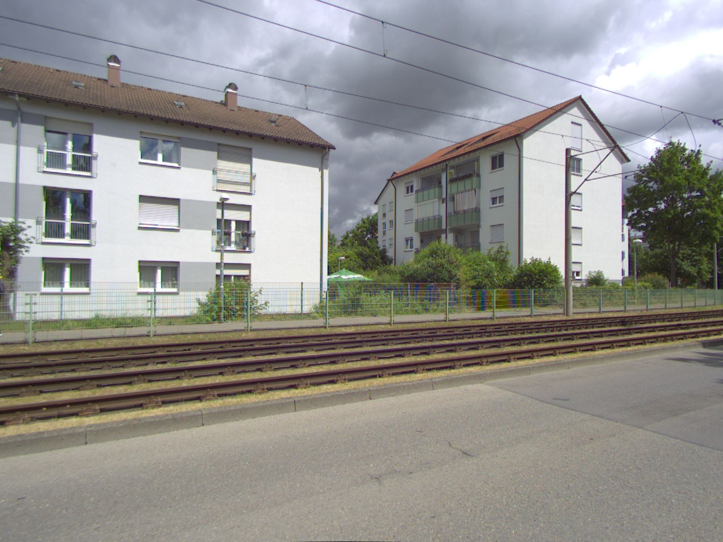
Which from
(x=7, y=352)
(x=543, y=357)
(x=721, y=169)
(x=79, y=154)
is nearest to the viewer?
(x=543, y=357)

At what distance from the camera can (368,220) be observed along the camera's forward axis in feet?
243

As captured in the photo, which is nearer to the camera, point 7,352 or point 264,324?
point 7,352

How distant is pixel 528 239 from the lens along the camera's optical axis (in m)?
33.6

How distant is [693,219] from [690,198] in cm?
263

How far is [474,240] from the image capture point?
38.5 m

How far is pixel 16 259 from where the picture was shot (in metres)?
14.4

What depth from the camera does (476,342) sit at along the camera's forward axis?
10915 millimetres

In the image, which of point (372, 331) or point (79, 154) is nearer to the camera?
point (372, 331)

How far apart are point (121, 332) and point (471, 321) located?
10.7 meters

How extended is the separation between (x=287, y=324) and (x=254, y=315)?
8.36 feet

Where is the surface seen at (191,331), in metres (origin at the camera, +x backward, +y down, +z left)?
(-11.61, 1.53, 4.50)

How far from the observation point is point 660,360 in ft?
26.7

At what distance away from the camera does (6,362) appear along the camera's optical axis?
26.5ft

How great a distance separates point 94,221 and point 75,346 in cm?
1057

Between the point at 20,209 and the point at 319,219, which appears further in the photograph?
the point at 319,219

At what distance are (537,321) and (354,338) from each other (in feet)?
30.2

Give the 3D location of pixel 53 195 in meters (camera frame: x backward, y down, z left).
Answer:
(-18.08, -3.01, 12.73)

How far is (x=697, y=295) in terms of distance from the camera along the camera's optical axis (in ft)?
101

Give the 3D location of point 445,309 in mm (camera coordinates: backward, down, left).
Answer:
(-16609, 1366, -3115)

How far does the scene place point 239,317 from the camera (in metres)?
14.8

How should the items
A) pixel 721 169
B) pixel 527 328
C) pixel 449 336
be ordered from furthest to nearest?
pixel 721 169 > pixel 527 328 > pixel 449 336

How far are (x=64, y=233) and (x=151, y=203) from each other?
11.8ft
